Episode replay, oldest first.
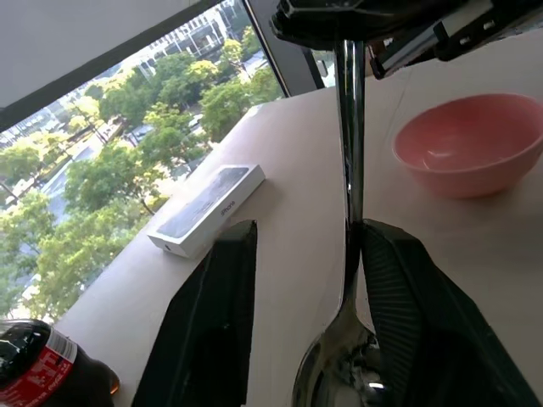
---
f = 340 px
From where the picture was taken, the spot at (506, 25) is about 11.0 centimeters away.
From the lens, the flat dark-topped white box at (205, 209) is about 45.3 centimeters away.
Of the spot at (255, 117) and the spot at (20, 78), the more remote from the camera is the spot at (255, 117).
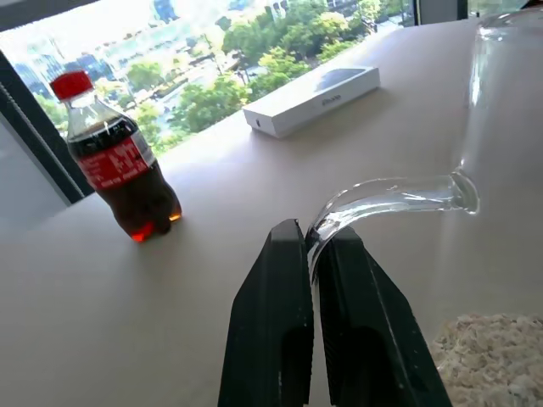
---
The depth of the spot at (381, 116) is 38.4 centimeters.
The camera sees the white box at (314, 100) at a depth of 41.8 centimeters.
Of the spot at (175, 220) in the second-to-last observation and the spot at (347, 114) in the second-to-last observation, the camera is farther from the spot at (175, 220) in the second-to-last observation.
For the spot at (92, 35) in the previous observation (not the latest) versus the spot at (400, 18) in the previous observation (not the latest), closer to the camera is the spot at (400, 18) in the previous observation (not the latest).
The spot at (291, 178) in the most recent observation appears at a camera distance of 32.2 centimeters.
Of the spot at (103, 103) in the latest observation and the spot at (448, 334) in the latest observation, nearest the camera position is the spot at (448, 334) in the latest observation.
